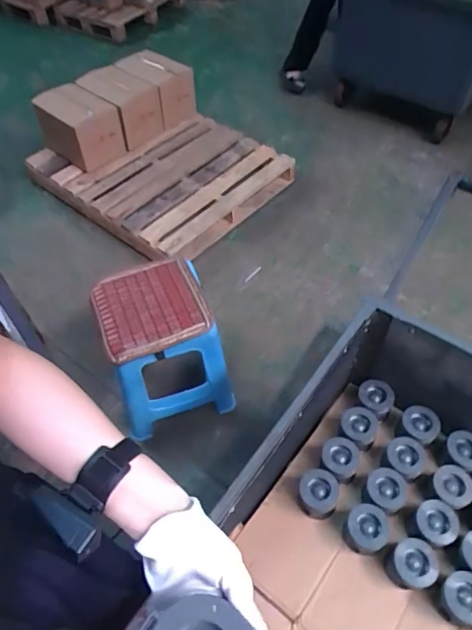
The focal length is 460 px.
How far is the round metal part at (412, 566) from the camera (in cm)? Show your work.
Endpoints: (385, 564), (438, 564)
Physical size ≈ 10.9 cm
Size in the image = 438 − 385 = 53 px
Distance = focal length × physical size / size in the image = 460 × 10.9 / 53 = 94.6 cm
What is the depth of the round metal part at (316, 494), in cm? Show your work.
Endpoints: (319, 468), (319, 519)
Physical size ≈ 11.3 cm
Size in the image = 519 − 468 = 51 px
Distance = focal length × physical size / size in the image = 460 × 11.3 / 51 = 101.9 cm
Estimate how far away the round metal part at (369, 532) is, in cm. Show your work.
Endpoints: (365, 503), (365, 554)
Physical size ≈ 10.8 cm
Size in the image = 554 − 503 = 51 px
Distance = focal length × physical size / size in the image = 460 × 10.8 / 51 = 97.4 cm
